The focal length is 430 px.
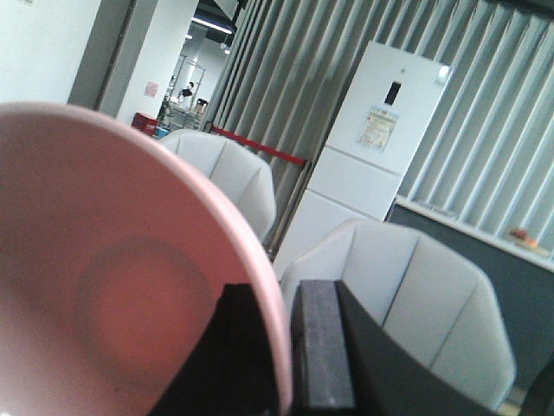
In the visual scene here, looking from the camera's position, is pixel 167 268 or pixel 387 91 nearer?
pixel 167 268

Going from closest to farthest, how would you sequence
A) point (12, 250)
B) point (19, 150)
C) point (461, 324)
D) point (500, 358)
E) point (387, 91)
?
point (19, 150) < point (12, 250) < point (500, 358) < point (461, 324) < point (387, 91)

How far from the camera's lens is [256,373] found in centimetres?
8.0

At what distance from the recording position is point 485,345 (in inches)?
32.69

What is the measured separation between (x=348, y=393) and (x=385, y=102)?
9.447ft

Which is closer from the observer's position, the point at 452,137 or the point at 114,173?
the point at 114,173

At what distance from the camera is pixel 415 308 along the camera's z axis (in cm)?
93.9

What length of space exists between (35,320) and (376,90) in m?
2.85

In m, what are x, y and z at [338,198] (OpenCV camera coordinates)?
(0.432, 0.005, 2.903)

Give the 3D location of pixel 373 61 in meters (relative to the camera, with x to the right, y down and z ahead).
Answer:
(0.646, -0.894, 2.799)

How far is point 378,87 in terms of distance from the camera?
2.80 meters

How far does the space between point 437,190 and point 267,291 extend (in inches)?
141.75

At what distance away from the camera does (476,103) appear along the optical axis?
10.907 ft

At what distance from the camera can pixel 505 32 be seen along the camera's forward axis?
3.24m

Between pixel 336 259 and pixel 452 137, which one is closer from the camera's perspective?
pixel 336 259

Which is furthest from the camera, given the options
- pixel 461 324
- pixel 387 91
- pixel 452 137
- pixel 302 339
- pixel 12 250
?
pixel 452 137

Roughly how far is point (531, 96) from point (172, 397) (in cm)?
377.5

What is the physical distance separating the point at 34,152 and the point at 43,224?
0.109ft

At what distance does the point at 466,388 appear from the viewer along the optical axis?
0.82 meters

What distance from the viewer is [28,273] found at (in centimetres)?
14.9

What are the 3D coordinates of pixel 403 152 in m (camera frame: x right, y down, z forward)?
(0.836, -0.297, 2.766)

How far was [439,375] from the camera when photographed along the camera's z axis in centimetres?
86.1

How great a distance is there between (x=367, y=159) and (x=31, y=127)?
2818 millimetres
